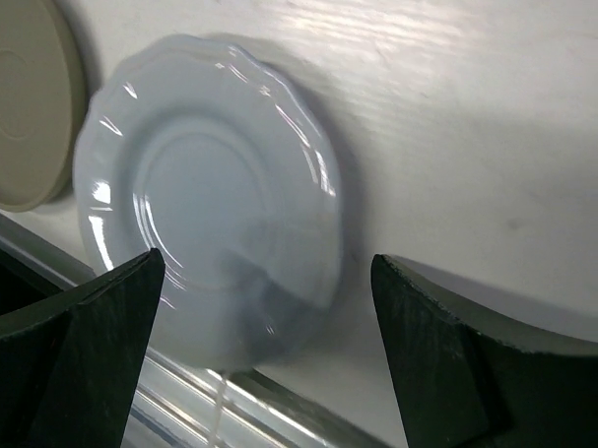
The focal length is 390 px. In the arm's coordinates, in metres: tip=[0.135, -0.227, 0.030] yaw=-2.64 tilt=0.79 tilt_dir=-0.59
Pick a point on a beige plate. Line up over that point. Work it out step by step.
Beige plate: pixel (25, 75)
Spot straight below the gripper: (286, 248)
Error right in the image ≈ -0.183 m
Error up in the image ≈ 0.083 m
Image right, in the arm's axes = (cos(yaw), sin(yaw)) = (cos(-2.64), sin(-2.64)) = (-0.877, -0.481)
Image up, in the arm's axes = (-sin(yaw), cos(yaw)) = (0.481, -0.877)
Move = error right · image right + error up · image up = -0.183 · (-0.877, -0.481) + 0.083 · (0.481, -0.877) = (0.200, 0.015) m
Goal = tip + move = (0.135, -0.227) + (0.200, 0.015) = (0.335, -0.212) m
Length of the move = √(0.200² + 0.015²) = 0.201 m
Lined up to begin with (within 0.02 m)? 0.201 ≥ 0.02, so no
